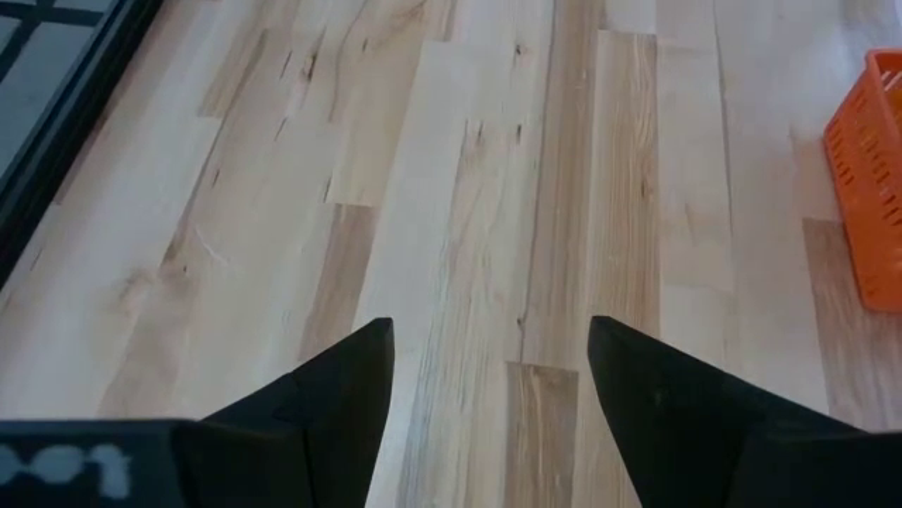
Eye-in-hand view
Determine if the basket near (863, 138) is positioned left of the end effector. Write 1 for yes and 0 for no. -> 0
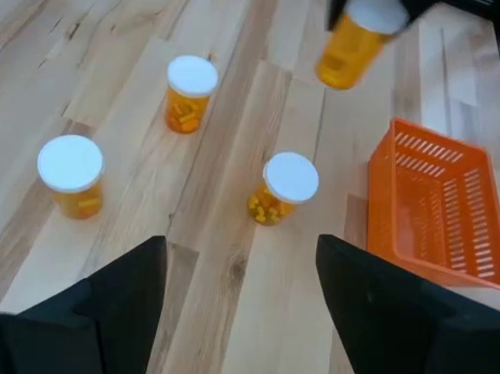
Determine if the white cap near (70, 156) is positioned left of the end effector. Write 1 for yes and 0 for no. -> 1
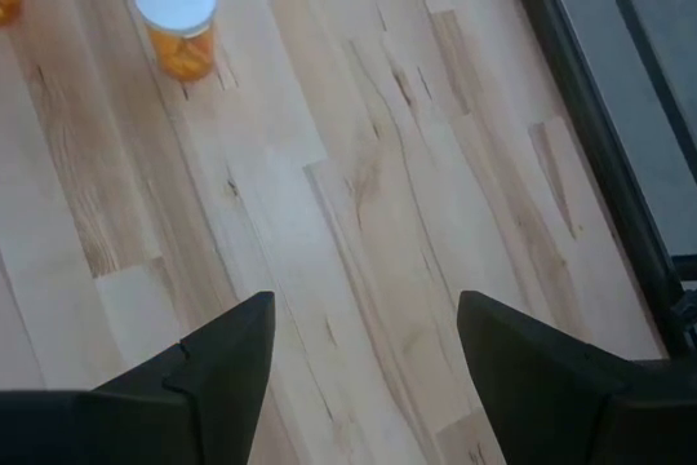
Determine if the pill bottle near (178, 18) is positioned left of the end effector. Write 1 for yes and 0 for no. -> 1
